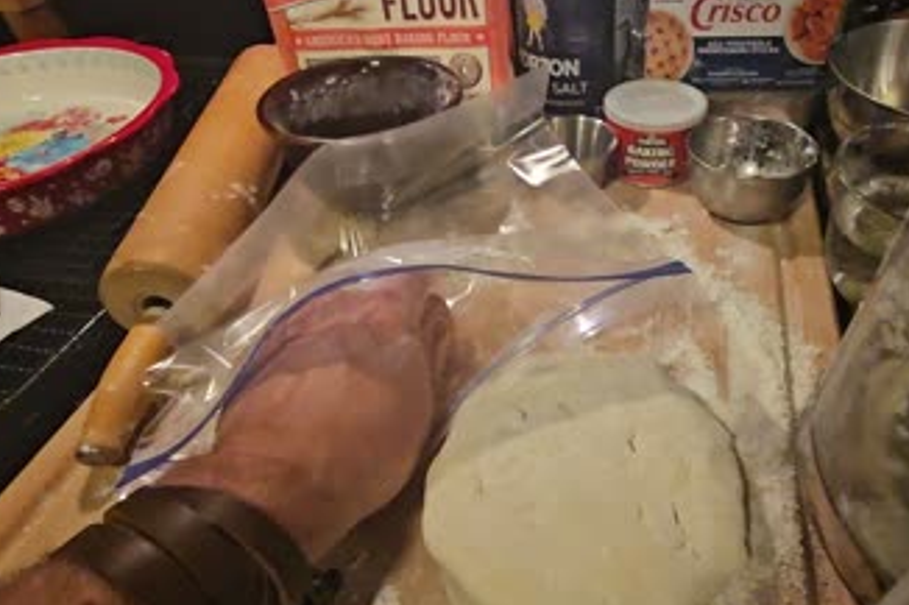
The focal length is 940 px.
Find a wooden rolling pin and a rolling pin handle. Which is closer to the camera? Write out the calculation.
Wooden rolling pin: pixel (182, 241), depth: about 54.3 cm
Rolling pin handle: pixel (121, 400), depth: about 48.8 cm
Depths: 48.8 < 54.3
Answer: rolling pin handle
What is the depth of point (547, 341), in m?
0.55
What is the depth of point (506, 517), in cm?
44.3
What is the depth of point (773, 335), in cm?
54.6
